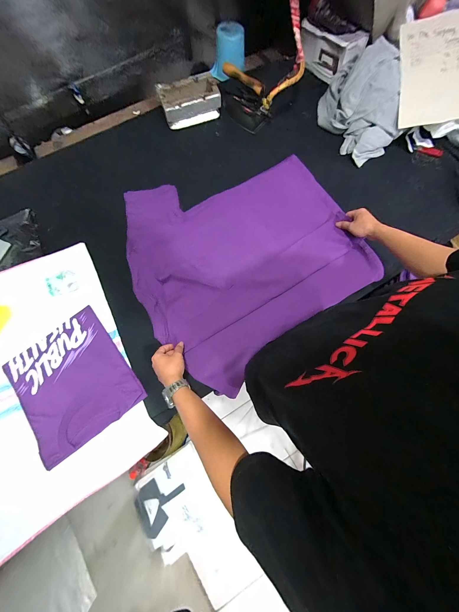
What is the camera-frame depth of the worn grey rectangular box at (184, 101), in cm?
81.7
